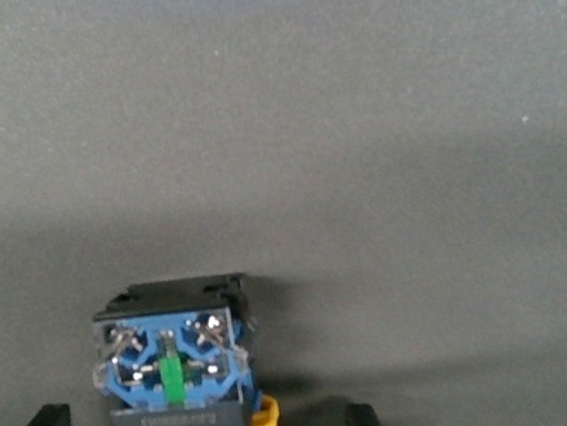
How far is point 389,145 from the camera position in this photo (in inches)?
5.53

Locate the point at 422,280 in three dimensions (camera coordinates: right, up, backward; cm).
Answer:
(3.6, -1.8, -14.7)

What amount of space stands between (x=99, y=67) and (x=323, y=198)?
67 mm

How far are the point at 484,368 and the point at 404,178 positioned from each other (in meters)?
0.057

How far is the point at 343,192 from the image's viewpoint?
143mm

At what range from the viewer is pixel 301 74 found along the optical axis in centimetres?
13.7

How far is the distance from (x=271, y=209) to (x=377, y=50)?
0.047 meters

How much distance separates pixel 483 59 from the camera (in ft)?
0.447

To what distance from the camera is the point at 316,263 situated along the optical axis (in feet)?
0.481

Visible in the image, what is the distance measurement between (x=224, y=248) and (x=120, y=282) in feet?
0.103

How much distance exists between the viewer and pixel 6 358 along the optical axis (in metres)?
0.154

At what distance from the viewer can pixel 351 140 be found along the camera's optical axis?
140 millimetres

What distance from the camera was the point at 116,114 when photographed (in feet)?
0.459

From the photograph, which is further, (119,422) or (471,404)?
(471,404)

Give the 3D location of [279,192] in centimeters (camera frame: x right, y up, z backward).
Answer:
(-0.1, 0.5, -14.3)

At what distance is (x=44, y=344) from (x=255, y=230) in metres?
0.072

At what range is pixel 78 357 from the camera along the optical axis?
0.505 ft

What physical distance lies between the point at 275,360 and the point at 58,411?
2.40 inches

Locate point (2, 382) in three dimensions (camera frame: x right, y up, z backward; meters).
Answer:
(-0.085, -0.052, -0.156)
